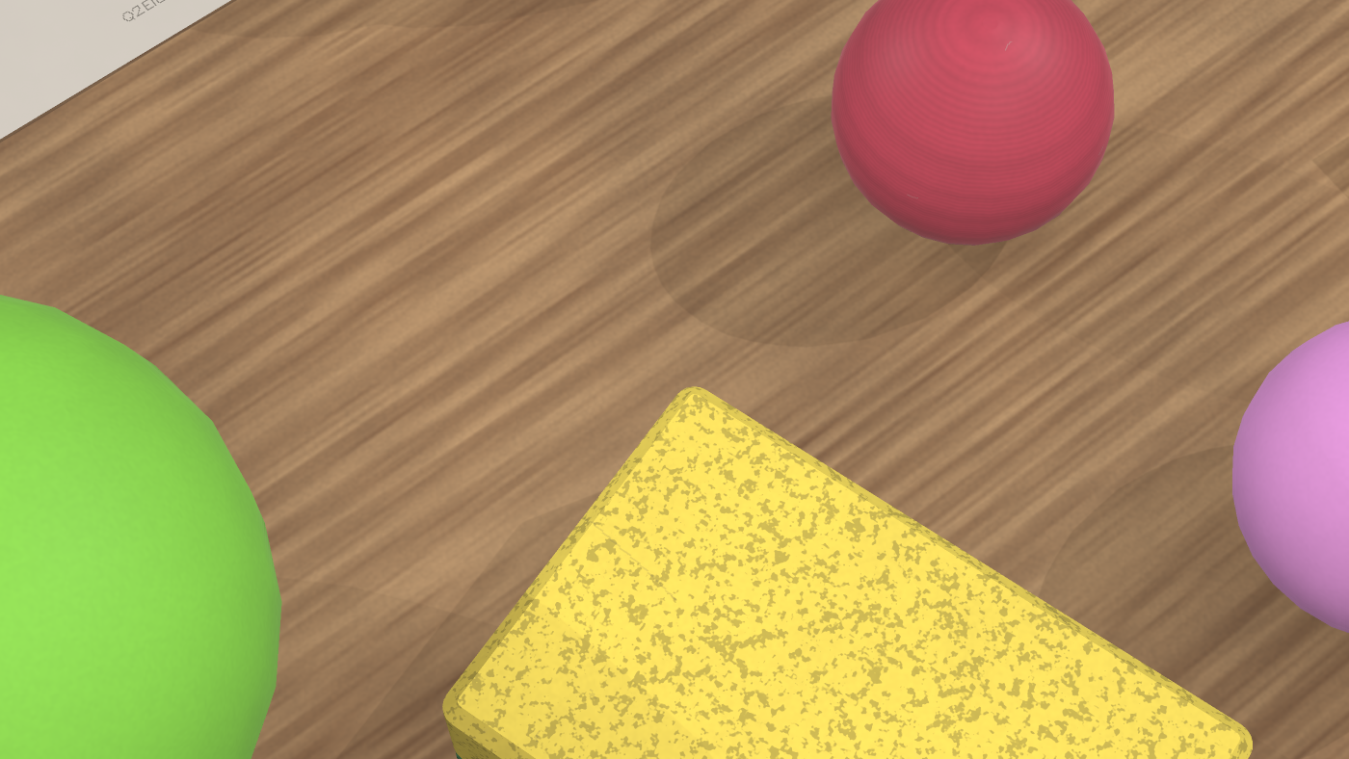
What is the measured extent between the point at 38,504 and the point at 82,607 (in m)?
0.01

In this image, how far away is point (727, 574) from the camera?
27.7 centimetres

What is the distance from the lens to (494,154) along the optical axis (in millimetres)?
333

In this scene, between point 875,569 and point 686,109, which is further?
point 686,109

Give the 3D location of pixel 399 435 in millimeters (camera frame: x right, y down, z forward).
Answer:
(-39, 8, 312)

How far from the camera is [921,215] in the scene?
1.001ft

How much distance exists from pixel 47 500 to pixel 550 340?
0.10m

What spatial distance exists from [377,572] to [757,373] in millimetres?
61

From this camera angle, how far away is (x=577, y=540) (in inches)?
10.98

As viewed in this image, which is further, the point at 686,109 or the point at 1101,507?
the point at 686,109

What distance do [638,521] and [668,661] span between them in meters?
0.02

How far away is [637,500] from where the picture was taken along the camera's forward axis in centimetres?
28.1

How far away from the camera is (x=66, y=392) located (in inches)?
9.50

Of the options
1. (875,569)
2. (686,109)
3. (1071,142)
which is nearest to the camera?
(875,569)

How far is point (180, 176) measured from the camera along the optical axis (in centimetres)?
33.1

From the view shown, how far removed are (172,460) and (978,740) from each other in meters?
0.10

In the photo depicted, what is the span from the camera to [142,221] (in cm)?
32.7

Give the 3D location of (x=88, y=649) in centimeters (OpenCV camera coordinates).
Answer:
(-6.1, 2.8, 23.0)

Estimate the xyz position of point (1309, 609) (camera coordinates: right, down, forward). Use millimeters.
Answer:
(82, 30, 284)

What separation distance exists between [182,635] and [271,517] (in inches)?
2.70

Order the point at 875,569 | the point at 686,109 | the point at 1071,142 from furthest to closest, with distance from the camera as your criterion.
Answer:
the point at 686,109 > the point at 1071,142 > the point at 875,569

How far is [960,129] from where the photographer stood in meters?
0.29
